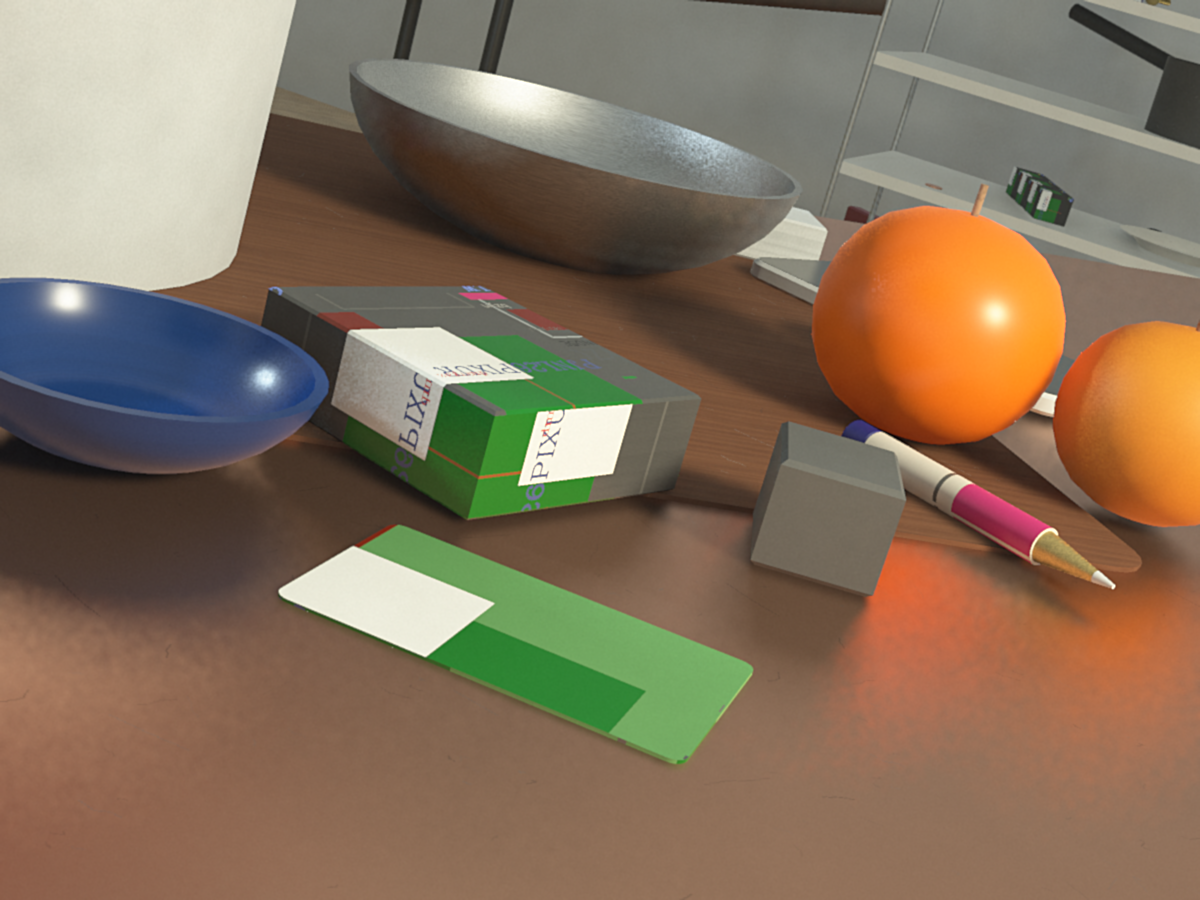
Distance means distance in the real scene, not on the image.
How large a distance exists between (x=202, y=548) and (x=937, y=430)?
0.878 ft

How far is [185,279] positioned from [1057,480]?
0.283 meters

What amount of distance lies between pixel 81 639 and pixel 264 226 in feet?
1.048

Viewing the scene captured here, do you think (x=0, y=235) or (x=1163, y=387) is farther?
(x=1163, y=387)

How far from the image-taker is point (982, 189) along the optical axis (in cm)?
55.1

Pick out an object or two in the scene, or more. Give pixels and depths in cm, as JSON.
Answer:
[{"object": "bowl", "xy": [561, 191], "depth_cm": 61.2}, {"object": "marker", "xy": [979, 508], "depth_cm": 49.1}]

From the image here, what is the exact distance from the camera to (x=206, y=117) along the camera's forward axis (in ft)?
1.616

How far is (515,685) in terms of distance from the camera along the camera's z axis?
1.090 ft

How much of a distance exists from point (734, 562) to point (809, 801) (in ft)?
0.365

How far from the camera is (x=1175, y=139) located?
2220 mm

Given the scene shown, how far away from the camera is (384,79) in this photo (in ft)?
2.352

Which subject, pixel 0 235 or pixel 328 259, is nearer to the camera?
pixel 0 235

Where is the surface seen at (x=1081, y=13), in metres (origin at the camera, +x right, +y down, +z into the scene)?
(0.646, -0.586, 2.378)

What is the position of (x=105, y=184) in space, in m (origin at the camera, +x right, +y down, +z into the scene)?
(-0.132, -0.071, 0.473)

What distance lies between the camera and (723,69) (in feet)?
13.249

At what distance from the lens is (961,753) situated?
1.177 feet

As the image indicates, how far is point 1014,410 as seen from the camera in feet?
1.791

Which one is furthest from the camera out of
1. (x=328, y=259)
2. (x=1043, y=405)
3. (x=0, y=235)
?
(x=1043, y=405)
